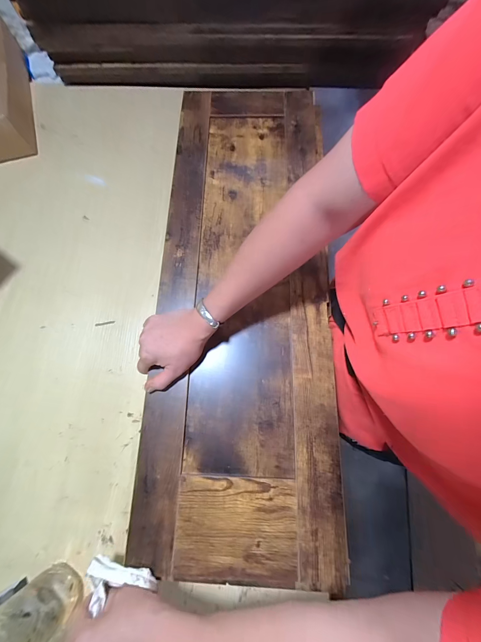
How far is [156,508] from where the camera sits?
1.098 feet

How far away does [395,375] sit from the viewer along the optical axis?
225 millimetres

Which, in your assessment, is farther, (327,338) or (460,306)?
(327,338)

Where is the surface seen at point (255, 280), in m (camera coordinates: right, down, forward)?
(0.019, -0.049, 0.317)

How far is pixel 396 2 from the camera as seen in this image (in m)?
0.495

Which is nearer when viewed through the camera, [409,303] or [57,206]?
[409,303]

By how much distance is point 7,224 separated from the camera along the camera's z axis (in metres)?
0.566

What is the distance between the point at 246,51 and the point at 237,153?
0.303m

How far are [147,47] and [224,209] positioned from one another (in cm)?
46.6

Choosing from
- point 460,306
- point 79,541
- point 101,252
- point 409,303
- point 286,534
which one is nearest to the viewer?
point 460,306

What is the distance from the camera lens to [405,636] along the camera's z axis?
18.4 cm

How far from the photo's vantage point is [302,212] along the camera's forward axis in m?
0.266

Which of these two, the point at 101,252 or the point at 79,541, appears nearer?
the point at 79,541

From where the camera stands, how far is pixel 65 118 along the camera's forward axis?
2.034 ft

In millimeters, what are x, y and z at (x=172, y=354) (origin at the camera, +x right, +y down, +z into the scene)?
(-95, 47, 356)

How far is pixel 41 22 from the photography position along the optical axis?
0.526 meters

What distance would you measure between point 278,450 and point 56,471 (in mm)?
361

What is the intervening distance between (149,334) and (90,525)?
0.315m

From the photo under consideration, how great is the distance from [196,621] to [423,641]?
0.665 feet

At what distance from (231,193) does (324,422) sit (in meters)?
0.424

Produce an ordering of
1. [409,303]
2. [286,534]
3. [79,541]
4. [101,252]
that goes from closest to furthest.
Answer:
[409,303] → [286,534] → [79,541] → [101,252]

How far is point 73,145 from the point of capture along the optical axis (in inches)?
24.31

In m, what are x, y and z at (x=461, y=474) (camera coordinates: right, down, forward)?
(0.158, 0.110, 0.184)
